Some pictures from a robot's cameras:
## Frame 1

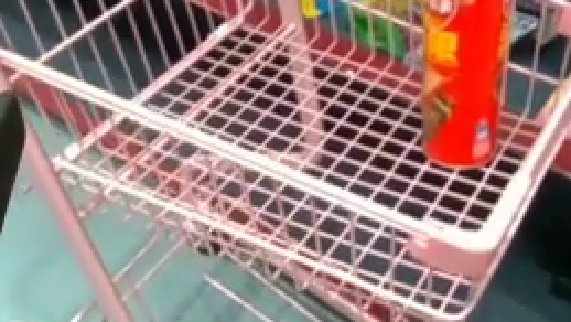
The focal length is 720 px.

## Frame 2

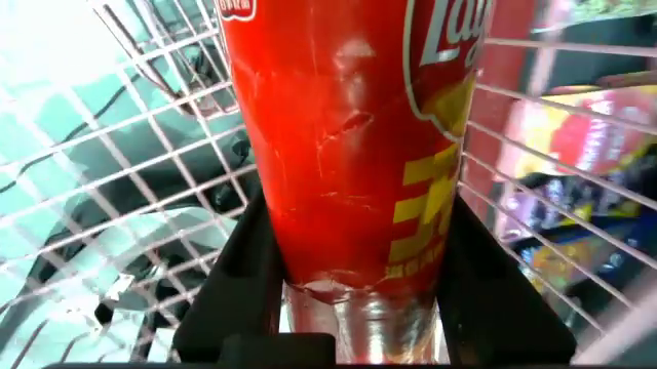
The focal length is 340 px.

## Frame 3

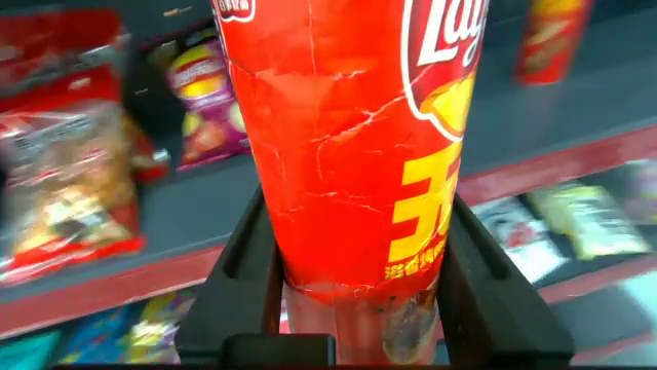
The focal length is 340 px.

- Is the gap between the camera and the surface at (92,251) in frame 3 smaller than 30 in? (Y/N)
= Y
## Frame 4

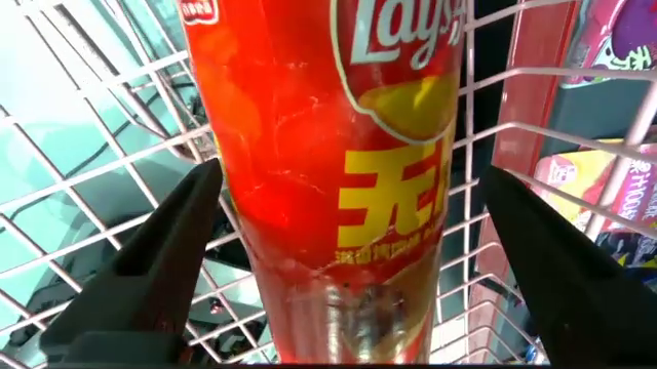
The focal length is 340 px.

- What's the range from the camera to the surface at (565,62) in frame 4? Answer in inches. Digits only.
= 8.6
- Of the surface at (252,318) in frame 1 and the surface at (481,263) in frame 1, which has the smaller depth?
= surface at (481,263) in frame 1
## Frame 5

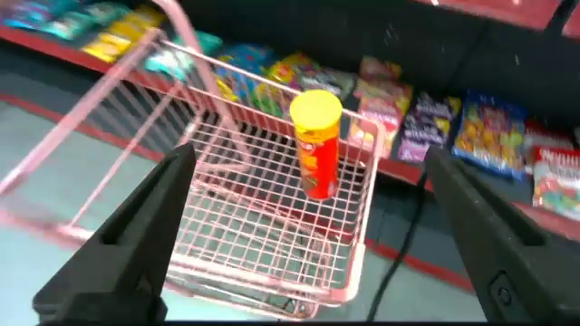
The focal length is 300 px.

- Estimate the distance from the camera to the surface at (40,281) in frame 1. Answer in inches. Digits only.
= 48.4
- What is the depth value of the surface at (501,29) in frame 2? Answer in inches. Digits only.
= 11.0
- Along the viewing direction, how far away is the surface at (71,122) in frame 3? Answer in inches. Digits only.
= 16.5
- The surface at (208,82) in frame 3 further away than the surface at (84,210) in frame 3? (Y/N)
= Y
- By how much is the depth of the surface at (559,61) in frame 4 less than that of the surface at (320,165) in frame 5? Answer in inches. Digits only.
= 9.3
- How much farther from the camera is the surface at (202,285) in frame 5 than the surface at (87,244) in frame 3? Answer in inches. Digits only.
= 23.2
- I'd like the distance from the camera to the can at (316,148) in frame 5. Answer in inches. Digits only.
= 16.5
